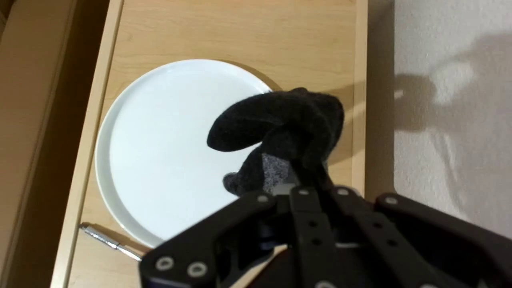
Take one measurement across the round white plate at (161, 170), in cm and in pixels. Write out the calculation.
Actual size ≈ 25.3 cm
Opposite edges: (140, 241), (204, 59)
Size in the image = √((204 − 140)² + (241 − 59)²) = 193 px
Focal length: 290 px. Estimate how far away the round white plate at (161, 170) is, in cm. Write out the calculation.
Distance = focal length × actual size / size in the image = 290 × 25.3 / 193 = 38.0 cm
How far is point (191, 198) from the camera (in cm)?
38.7
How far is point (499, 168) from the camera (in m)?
0.33
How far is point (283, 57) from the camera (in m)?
0.44
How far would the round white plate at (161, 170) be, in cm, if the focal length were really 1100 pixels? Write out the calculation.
Distance = focal length × actual size / size in the image = 1100 × 25.3 / 193 = 144.2 cm
